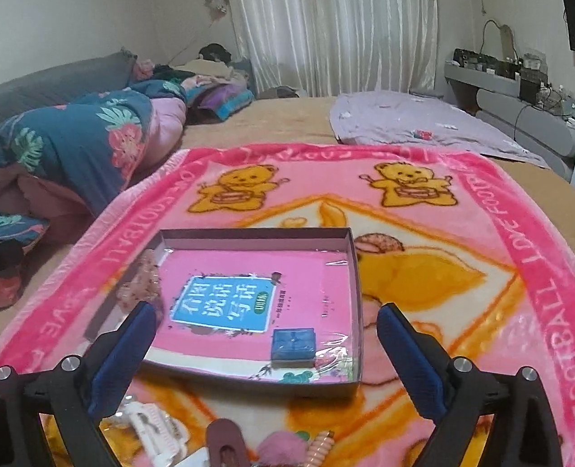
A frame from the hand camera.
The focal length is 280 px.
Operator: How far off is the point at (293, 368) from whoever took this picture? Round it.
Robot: The point at (293, 368) has a depth from the camera of 10 inches.
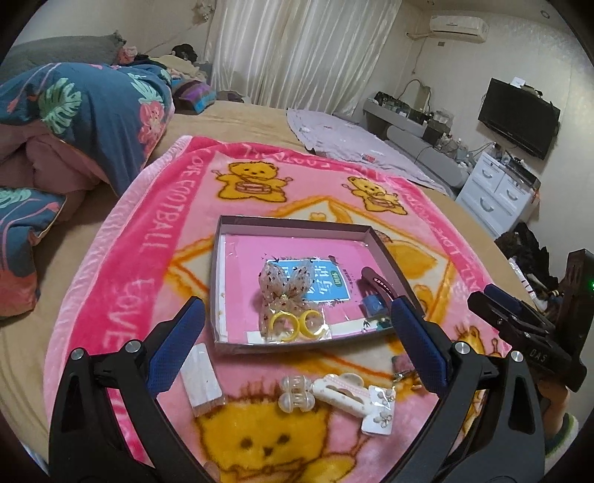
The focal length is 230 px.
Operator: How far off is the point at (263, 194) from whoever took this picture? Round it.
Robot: The point at (263, 194) has a depth from the camera of 21 inches.
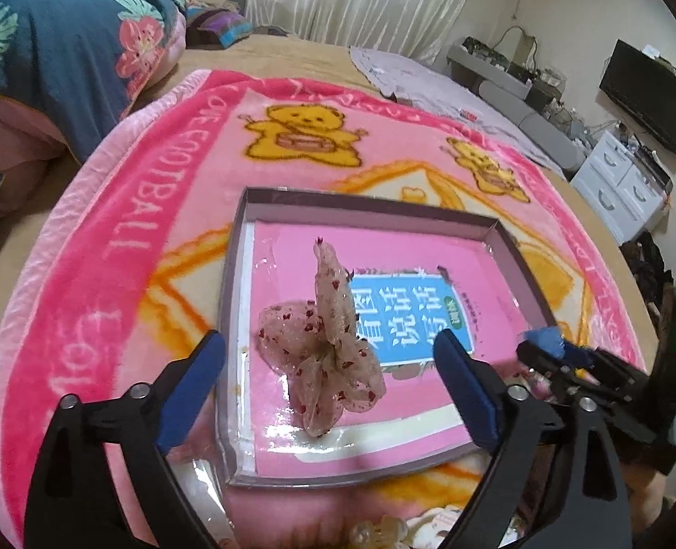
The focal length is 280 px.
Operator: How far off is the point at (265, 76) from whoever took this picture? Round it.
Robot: The point at (265, 76) has a depth from the camera of 23 inches.
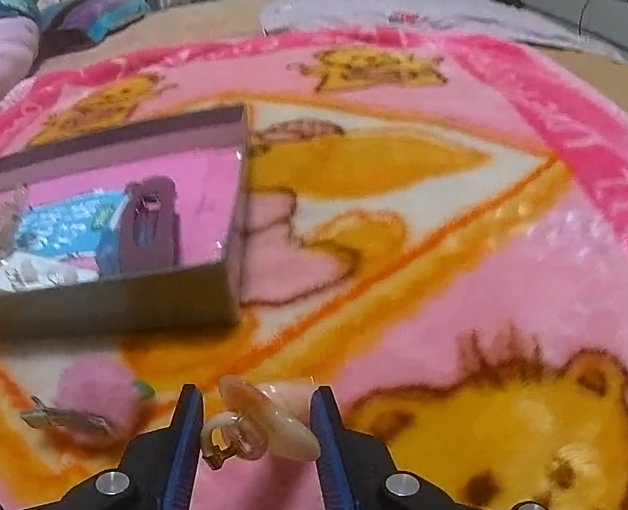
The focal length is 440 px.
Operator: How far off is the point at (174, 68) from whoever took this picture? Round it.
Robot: The point at (174, 68) has a depth from the camera of 26 inches.
